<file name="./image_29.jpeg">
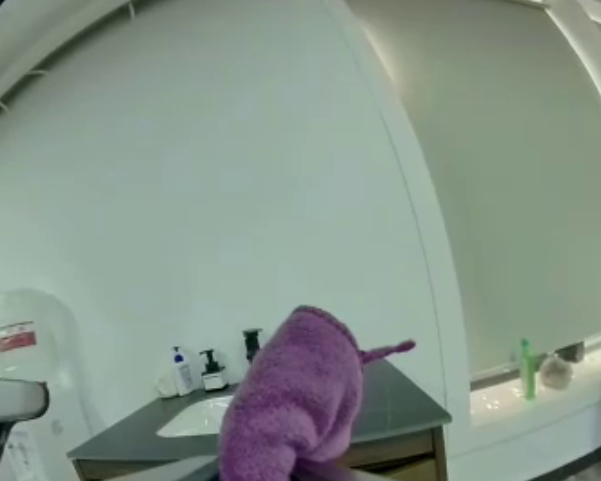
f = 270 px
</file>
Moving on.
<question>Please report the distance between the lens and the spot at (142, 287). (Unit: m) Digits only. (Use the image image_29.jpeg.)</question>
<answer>0.94</answer>
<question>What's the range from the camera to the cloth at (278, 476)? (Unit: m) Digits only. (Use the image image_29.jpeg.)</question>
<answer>0.06</answer>
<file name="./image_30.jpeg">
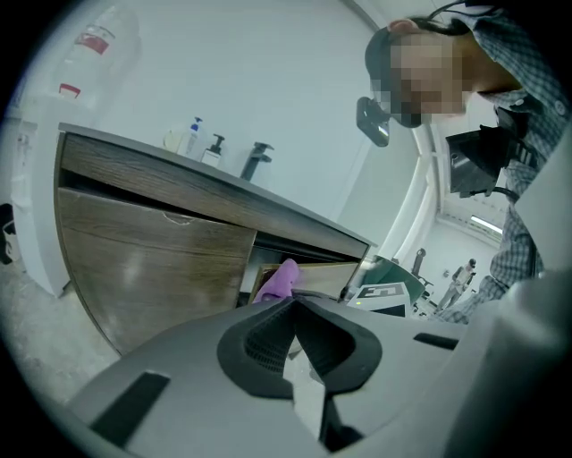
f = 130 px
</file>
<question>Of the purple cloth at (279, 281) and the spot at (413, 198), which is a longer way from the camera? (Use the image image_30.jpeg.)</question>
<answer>spot at (413, 198)</answer>
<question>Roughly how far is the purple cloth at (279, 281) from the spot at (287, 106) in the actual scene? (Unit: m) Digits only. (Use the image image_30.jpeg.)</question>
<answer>0.78</answer>
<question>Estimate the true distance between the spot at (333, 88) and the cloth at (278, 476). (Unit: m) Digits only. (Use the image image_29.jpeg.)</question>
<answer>1.21</answer>
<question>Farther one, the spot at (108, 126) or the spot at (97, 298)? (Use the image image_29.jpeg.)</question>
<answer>spot at (108, 126)</answer>
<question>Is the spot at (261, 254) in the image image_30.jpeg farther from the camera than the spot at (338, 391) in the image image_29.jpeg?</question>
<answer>yes</answer>
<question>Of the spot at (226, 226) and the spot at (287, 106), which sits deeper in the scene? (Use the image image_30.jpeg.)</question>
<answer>spot at (287, 106)</answer>
